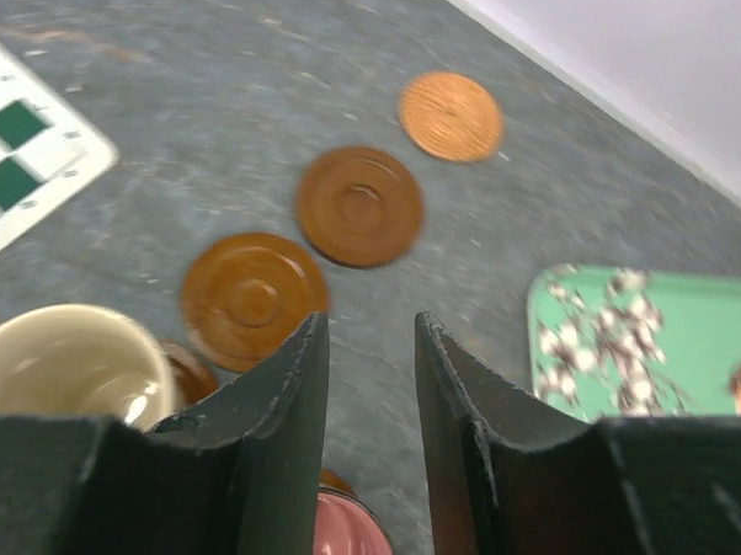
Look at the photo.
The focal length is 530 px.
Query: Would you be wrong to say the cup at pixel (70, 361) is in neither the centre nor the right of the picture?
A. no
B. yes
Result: A
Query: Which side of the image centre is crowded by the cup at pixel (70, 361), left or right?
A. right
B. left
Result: B
